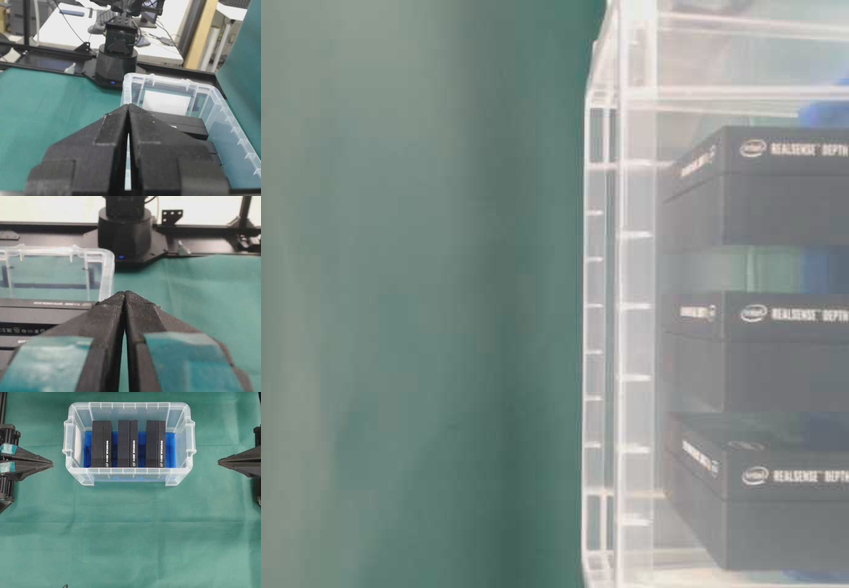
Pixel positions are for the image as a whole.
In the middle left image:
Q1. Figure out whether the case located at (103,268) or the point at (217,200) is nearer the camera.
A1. the case located at (103,268)

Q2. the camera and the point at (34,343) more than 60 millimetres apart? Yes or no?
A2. yes

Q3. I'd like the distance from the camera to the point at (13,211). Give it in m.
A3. 2.661 metres

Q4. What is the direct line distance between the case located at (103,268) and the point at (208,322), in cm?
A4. 25.6 centimetres

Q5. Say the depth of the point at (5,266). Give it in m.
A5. 0.481 metres

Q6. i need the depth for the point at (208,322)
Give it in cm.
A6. 62.0 centimetres

